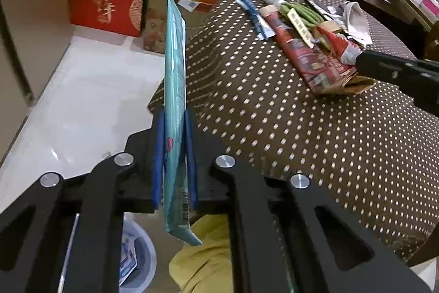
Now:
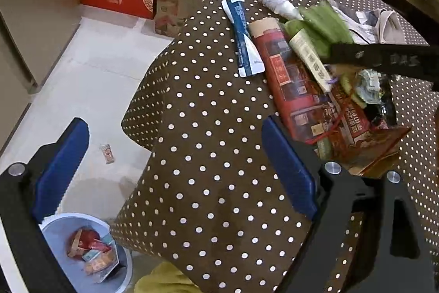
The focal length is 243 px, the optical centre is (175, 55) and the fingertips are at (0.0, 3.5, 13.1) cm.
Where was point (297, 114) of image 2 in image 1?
[301, 57]
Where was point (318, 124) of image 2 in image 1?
[315, 62]
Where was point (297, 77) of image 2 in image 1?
[296, 37]
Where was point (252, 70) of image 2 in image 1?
[266, 35]
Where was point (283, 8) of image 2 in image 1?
[278, 2]
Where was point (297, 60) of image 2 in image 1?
[293, 27]
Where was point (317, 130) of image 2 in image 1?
[315, 66]
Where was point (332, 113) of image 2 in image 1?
[322, 58]
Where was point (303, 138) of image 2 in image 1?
[308, 70]
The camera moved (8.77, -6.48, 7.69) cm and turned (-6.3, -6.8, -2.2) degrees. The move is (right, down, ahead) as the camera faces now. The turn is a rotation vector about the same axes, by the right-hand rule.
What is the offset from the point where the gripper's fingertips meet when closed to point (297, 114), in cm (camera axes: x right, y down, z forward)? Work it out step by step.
In image 1: (301, 57)
Lens distortion: too large to triangulate
Estimated depth ≈ 16.6 cm
Right of the camera ≈ 9.5 cm
Down from the camera ≈ 4.5 cm
Offset = (right, down, depth) − fingertips = (9.5, 4.5, 16.6) − (0.0, 3.5, 13.1) = (9.5, 1.0, 3.5) cm
Between the fingers? no
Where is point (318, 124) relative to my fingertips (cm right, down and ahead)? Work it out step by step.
In image 1: (315, 62)
Lens distortion: too large to triangulate
Estimated depth ≈ 15.9 cm
Right of the camera ≈ 11.2 cm
Down from the camera ≈ 5.3 cm
Offset = (right, down, depth) − fingertips = (11.2, 5.3, 15.9) − (0.0, 3.5, 13.1) = (11.2, 1.8, 2.8) cm
Between the fingers? no
